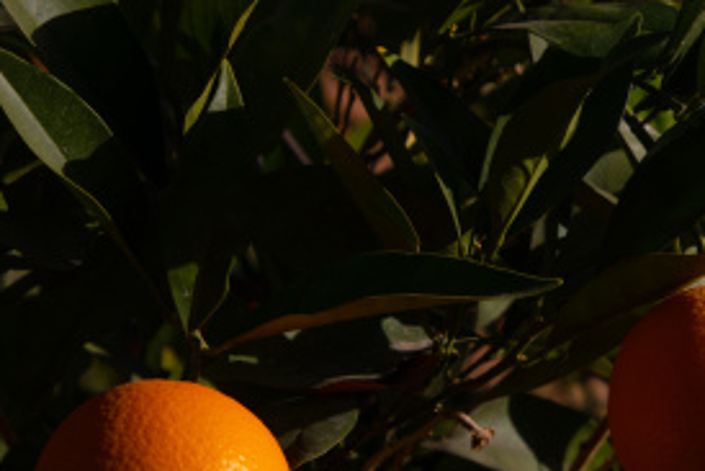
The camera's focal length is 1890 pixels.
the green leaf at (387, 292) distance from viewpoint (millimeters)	491
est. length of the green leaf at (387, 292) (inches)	3.6
